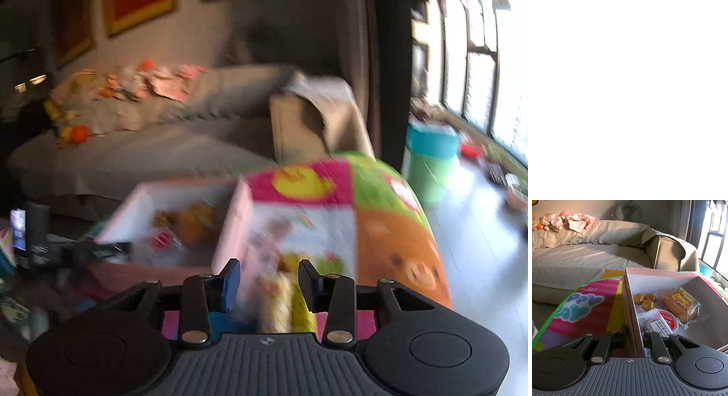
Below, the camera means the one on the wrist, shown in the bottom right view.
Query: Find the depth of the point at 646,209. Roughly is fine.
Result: 102cm
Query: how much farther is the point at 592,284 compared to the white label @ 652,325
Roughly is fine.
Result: 12cm
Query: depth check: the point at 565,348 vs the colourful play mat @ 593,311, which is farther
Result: the colourful play mat @ 593,311
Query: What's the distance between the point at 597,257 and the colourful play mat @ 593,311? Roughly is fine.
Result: 61cm
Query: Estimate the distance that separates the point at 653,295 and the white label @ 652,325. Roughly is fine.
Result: 9cm
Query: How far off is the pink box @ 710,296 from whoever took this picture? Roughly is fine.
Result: 21cm
